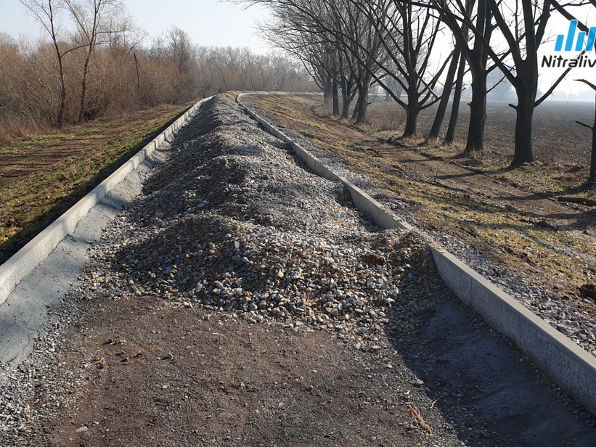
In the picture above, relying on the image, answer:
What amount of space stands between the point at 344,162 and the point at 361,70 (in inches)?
896

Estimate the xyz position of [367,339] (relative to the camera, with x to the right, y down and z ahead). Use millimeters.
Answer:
(547, 916, 4633)

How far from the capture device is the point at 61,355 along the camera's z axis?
14.2 ft

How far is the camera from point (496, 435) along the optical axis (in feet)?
11.2

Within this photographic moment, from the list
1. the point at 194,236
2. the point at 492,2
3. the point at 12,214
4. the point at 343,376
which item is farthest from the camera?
the point at 492,2

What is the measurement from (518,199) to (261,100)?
36.2m

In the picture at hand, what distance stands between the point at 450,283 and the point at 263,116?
2159cm

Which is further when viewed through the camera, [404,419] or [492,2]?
[492,2]

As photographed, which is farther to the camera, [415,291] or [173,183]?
[173,183]

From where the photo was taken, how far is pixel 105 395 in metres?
3.78

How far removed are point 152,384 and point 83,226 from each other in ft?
12.3

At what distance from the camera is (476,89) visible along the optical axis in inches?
740

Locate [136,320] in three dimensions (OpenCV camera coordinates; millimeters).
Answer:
(-1336, 803, 4900)

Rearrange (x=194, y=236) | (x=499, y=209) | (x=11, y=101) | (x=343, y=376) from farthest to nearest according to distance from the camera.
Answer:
(x=11, y=101) → (x=499, y=209) → (x=194, y=236) → (x=343, y=376)

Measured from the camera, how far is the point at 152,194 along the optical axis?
377 inches

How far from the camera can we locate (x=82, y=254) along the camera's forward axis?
20.8 feet

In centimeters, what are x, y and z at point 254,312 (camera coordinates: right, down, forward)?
(-37, 75, 500)

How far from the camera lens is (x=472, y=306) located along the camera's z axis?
4873mm

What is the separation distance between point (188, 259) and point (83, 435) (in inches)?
108

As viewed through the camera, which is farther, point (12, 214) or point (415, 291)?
point (12, 214)

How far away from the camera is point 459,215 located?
28.3 ft

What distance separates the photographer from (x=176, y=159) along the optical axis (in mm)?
12424

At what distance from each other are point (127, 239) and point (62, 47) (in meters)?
28.5
